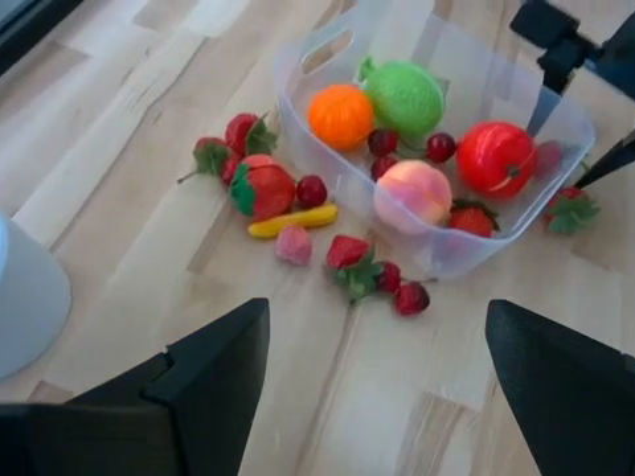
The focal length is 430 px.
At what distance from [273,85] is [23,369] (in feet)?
0.943

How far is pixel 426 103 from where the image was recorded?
0.337 meters

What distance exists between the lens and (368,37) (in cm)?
42.8

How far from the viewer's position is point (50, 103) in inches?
14.48

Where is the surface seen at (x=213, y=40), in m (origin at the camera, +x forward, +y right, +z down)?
(0.413, -0.098, -0.188)

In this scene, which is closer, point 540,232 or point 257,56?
point 540,232

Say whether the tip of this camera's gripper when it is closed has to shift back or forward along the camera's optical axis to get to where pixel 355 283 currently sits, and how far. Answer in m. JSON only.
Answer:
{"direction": "forward", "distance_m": 0.179}

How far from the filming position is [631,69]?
26.5 centimetres

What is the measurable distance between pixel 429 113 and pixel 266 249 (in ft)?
0.550

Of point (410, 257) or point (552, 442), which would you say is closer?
point (552, 442)

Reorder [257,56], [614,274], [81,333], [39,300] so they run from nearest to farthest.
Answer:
1. [39,300]
2. [81,333]
3. [614,274]
4. [257,56]

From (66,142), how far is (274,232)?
18.8 cm

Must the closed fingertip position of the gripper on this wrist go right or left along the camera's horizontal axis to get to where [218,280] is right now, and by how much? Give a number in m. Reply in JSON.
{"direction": "left", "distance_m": 0.084}

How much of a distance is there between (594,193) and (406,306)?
206mm

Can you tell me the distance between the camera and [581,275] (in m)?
0.316

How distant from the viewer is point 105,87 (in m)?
0.379

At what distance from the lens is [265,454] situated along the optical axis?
0.839 ft

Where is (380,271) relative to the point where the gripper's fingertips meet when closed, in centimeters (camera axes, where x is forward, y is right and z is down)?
(18.2, 2.7, 0.3)

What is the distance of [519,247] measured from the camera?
325mm

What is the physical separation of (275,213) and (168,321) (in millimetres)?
103

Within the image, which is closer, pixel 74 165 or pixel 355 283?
pixel 355 283

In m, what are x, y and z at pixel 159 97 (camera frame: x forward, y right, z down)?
(0.377, -0.136, -0.121)

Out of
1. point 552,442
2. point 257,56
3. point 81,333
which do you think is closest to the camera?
point 552,442

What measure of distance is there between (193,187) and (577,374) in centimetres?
30.8

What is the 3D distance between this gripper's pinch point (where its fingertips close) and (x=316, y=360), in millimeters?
183

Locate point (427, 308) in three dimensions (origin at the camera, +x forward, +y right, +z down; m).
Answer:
(0.299, 0.078, 0.050)

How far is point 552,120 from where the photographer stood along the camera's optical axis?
0.333 meters
